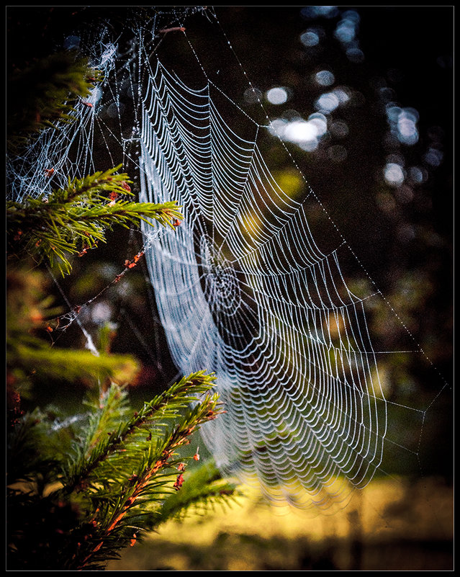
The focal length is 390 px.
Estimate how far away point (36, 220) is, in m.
0.233
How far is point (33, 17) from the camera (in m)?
0.241
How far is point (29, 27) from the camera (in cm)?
23.6
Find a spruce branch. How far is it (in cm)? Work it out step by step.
Location: (78, 218)
Opposite edges: (8, 235), (175, 202)
Span in the image = √((175 - 8)² + (235 - 202)²) = 170 px
Actual span ≈ 10.5 cm
Depth = focal length · actual span / span in the image = 390 · 10.5 / 170 = 24.1 cm
